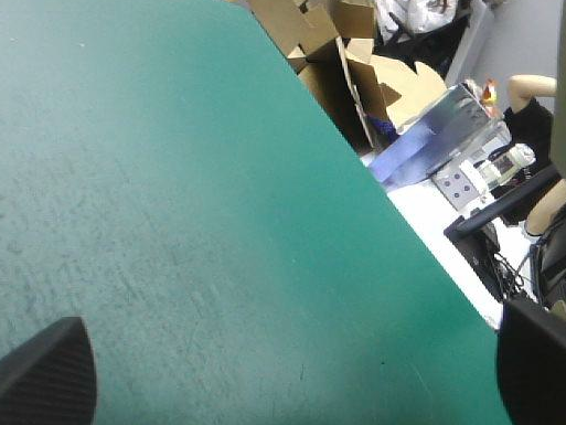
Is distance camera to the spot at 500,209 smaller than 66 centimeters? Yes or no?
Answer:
No.
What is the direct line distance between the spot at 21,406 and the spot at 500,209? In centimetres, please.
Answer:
88.2 centimeters.
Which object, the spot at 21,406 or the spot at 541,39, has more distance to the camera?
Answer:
The spot at 541,39.
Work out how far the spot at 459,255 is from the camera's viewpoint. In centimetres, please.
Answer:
91.1 centimeters.
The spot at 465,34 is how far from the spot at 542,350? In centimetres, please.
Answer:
261.6 centimeters.
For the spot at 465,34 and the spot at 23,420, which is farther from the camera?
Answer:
The spot at 465,34.
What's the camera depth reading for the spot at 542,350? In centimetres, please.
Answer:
10.0 centimeters.
